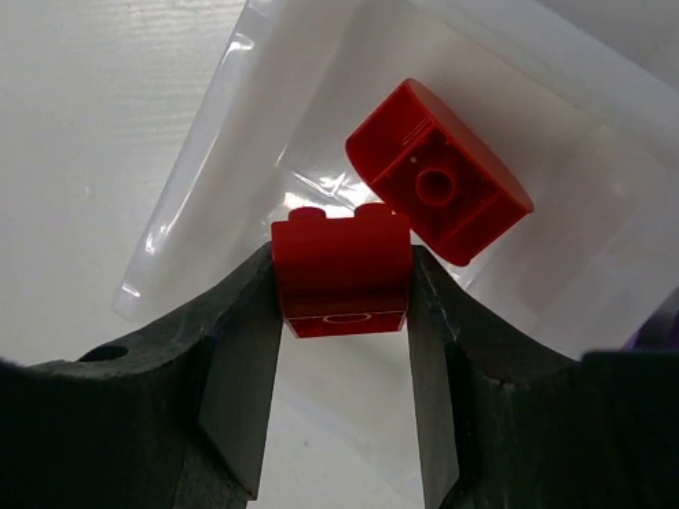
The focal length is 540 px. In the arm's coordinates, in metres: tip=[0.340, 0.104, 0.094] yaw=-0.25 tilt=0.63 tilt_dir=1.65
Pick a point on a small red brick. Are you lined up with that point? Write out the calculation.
Small red brick: at (341, 259)
Spot straight below the gripper: (346, 256)
Error right in the image ≈ 0.005 m
Error up in the image ≈ 0.009 m
Image right, in the arm's axes = (cos(yaw), sin(yaw)) = (cos(-0.25), sin(-0.25)) = (0.969, -0.247)
Image up, in the arm's axes = (-sin(yaw), cos(yaw)) = (0.247, 0.969)
Move = error right × image right + error up × image up = 0.005 × (0.969, -0.247) + 0.009 × (0.247, 0.969) = (0.007, 0.007) m
Target = tip + move = (0.340, 0.104) + (0.007, 0.007) = (0.347, 0.111) m
Length of the move = √(0.007² + 0.007²) = 0.010 m
Lined up (within 0.02 m)? 0.010 < 0.02, so yes
